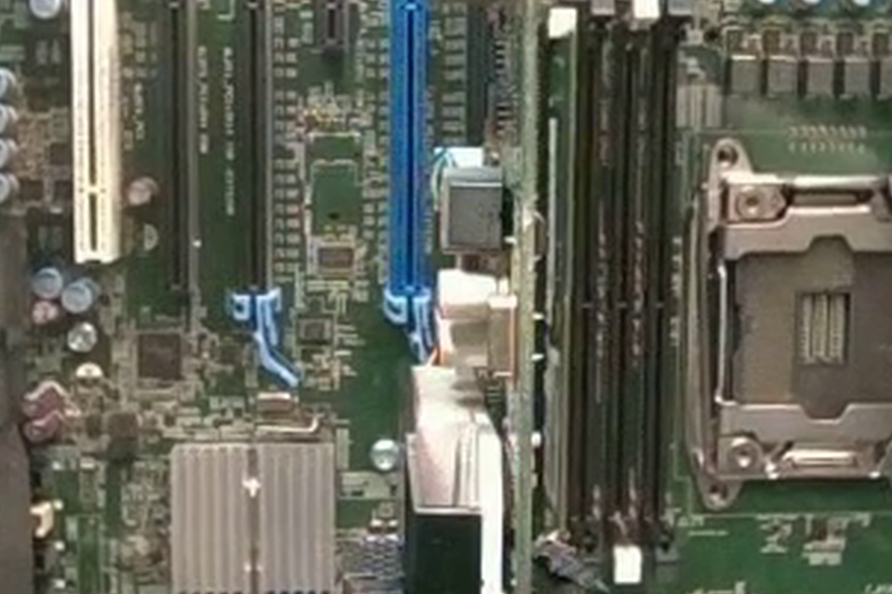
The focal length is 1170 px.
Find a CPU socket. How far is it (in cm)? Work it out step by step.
Pixel: (825, 297)
Edges: (822, 178), (822, 477)
Apparent size = 477 - 178 = 299 px
Physical size ≈ 8.3 cm
Distance = focal length · physical size / apparent size = 1170 · 8.3 / 299 = 32.5 cm
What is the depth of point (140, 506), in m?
0.318
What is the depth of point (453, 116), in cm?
31.3
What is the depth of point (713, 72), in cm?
31.6
